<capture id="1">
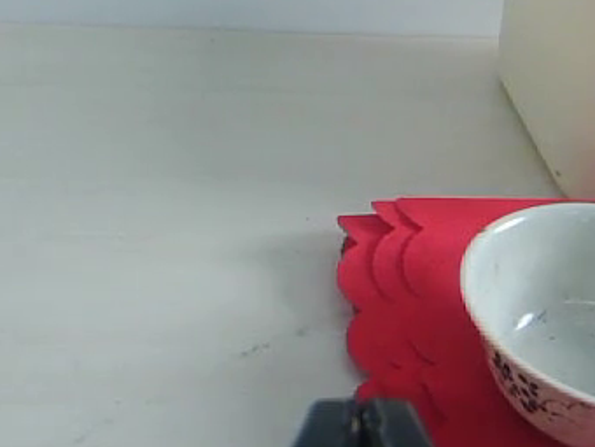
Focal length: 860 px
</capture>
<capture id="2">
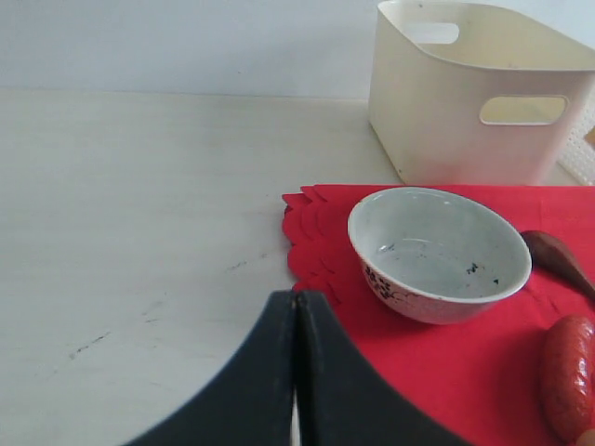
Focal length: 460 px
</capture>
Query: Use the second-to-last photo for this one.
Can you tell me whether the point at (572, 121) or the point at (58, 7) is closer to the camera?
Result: point at (572, 121)
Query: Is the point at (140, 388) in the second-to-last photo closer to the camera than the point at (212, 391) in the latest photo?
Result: no
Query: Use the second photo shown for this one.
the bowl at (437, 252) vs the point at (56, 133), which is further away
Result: point at (56, 133)
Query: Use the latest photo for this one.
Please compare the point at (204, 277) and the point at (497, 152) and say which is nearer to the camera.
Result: point at (204, 277)
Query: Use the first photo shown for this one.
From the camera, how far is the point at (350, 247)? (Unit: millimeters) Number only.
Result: 427
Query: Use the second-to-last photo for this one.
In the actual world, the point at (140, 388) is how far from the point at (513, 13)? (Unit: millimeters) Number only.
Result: 327
